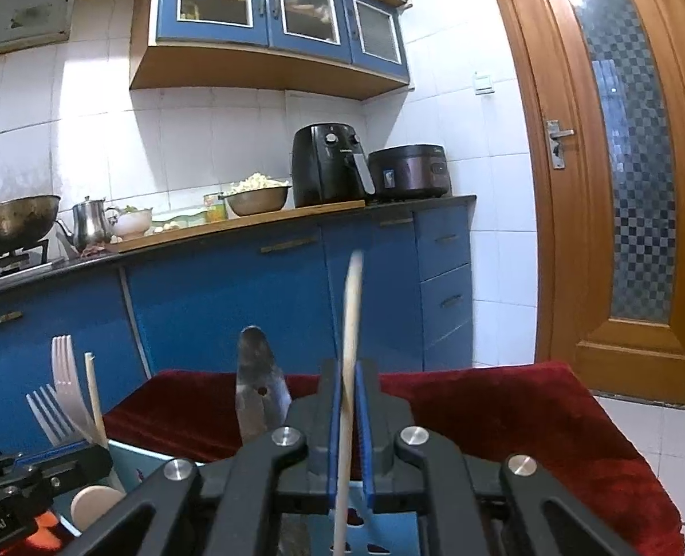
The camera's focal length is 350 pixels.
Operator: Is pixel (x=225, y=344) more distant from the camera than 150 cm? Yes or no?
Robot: no
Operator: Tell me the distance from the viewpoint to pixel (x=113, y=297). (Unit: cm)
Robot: Close to 53.0 cm.
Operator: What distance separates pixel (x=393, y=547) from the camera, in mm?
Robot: That's 127 mm.
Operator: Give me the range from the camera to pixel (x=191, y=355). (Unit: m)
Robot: Roughly 0.641 m.
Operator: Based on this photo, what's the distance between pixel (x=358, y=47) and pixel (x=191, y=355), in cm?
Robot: That's roughly 121.1 cm.
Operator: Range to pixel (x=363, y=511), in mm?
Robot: It's roughly 125 mm from the lens.
